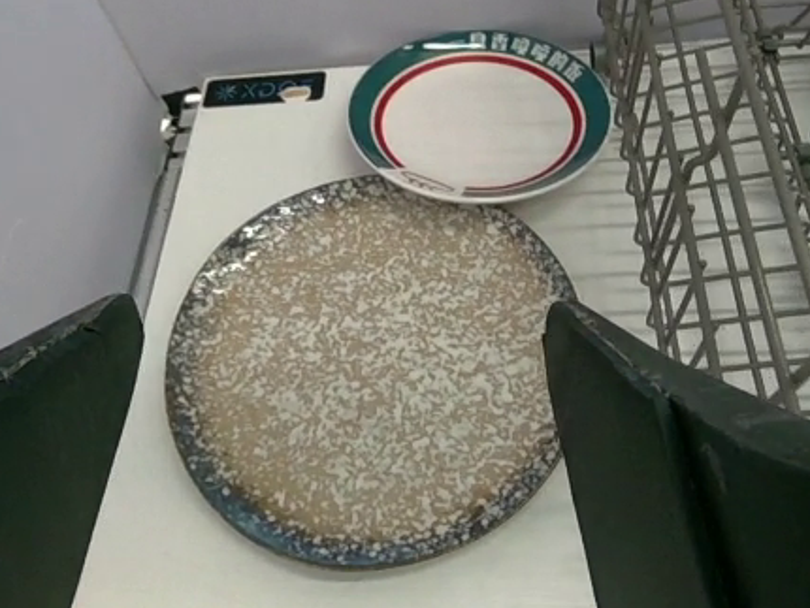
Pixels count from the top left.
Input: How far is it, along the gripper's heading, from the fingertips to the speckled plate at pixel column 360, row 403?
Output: ~13.4 cm
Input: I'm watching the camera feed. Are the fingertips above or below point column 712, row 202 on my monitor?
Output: below
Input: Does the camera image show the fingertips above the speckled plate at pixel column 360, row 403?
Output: yes
